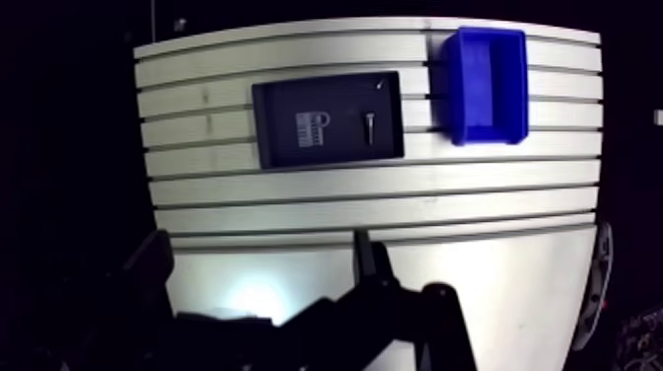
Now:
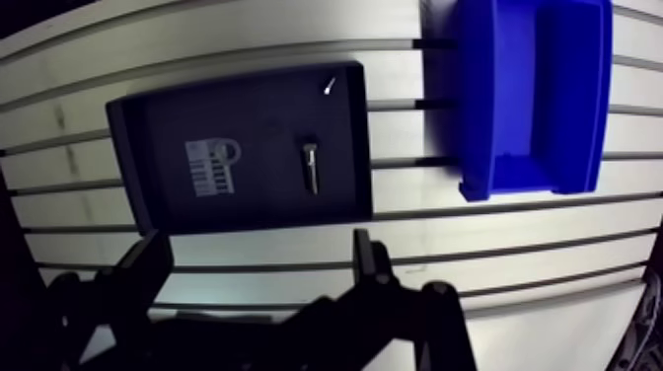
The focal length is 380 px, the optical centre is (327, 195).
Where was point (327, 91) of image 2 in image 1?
[378, 86]
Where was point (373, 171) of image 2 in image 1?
[404, 134]
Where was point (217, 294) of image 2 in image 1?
[301, 220]
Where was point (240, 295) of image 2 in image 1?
[317, 220]
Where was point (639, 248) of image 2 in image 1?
[587, 197]
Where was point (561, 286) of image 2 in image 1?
[530, 221]
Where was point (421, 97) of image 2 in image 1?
[428, 92]
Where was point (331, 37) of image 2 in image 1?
[380, 59]
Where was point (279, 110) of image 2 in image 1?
[352, 96]
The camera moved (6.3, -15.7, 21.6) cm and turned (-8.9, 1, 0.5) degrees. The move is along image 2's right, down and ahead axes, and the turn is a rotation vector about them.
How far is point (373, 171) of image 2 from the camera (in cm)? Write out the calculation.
Same point in image 1: (404, 134)
Lens distortion: small
Without the rotation = (404, 134) rotated by (8.9, -1, -0.5) degrees = (399, 71)
Shift in y = 71 - 171 = -100 px
Pixels from centre = 71 - 195 = -124 px
Depth = (focal length × move down - pixels from centre × move ahead) / shift = (380 × (-15.7) - (-124) × 21.6) / (-100) = (-5966 - (-2678.4)) / (-100) = -3287.6 / (-100) = 32.9 cm
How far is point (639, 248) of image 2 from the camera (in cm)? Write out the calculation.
Same point in image 1: (587, 197)
Lens distortion: too large to triangulate
Depth ≈ 35.5 cm
